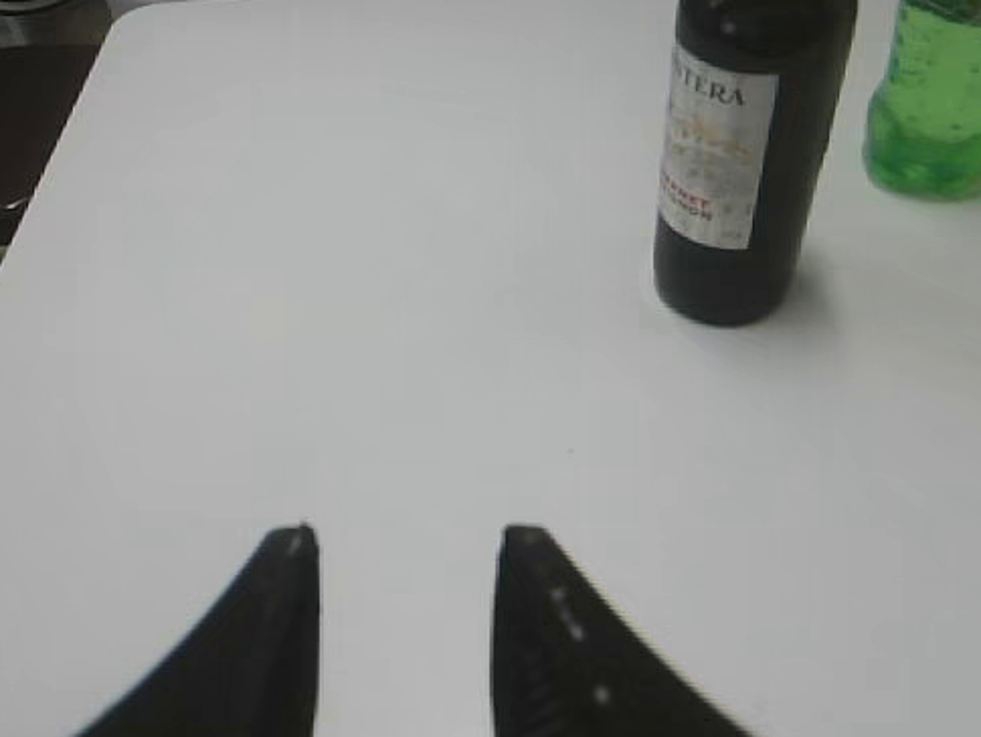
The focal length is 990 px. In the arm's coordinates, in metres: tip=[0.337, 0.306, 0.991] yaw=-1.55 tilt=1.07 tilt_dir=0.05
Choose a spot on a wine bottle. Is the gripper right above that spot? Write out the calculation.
Wine bottle: at (749, 106)
Where the gripper would land: below the image
Gap right in the image ≈ 0.125 m
Gap up in the image ≈ 0.254 m
Image right, in the arm's axes = (cos(yaw), sin(yaw)) = (cos(-1.55), sin(-1.55)) = (0.021, -1.000)
Image up, in the arm's axes = (-sin(yaw), cos(yaw)) = (1.000, 0.021)
Move = gap right * image right + gap up * image up = 0.125 * (0.021, -1.000) + 0.254 * (1.000, 0.021) = (0.257, -0.120) m
Target = tip + move = (0.337, 0.306) + (0.257, -0.120) = (0.594, 0.186) m
Distance to move = sqrt(0.257^2 + (-0.120)^2) = 0.284 m
Lined up (within 0.02 m)? 0.284 >= 0.02, so no
